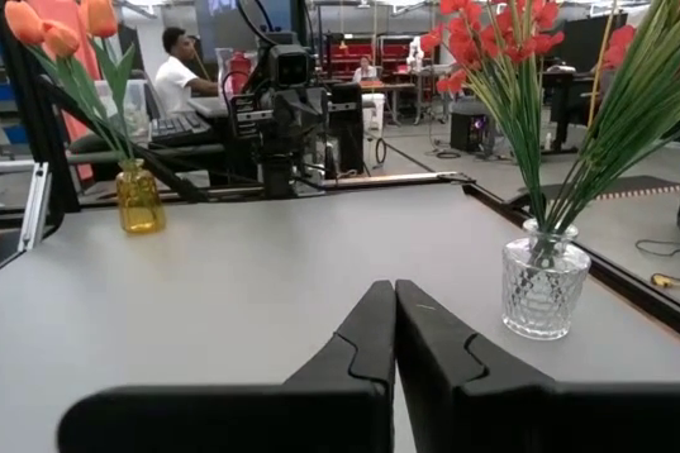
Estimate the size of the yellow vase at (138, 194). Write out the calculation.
Actual size ≈ 11.7 cm
Opposite edges: (133, 160), (144, 233)
Size in the image = √((144 − 133)² + (233 − 160)²) = 74 px
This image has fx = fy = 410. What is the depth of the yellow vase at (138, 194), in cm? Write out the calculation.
Depth = focal length × actual size ÷ size in the image = 410 × 11.7 ÷ 74 = 64.8 cm
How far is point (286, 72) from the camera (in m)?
0.579
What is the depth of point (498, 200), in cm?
73.2
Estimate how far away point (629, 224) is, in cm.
320.4
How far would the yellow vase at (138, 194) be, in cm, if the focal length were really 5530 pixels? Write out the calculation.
Depth = focal length × actual size ÷ size in the image = 5530 × 11.7 ÷ 74 = 874.3 cm
